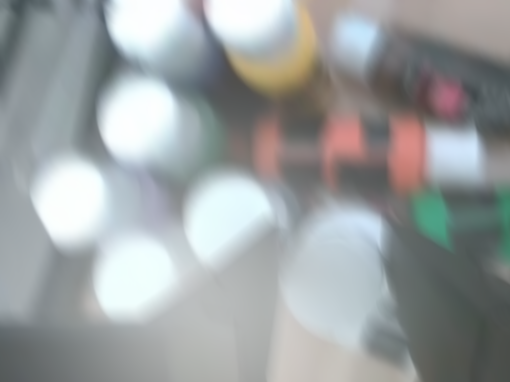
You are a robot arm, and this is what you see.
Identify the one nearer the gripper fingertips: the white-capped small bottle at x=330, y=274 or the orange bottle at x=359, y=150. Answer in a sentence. Considering the white-capped small bottle at x=330, y=274 and the orange bottle at x=359, y=150, the one nearest the gripper tips turns out to be the white-capped small bottle.
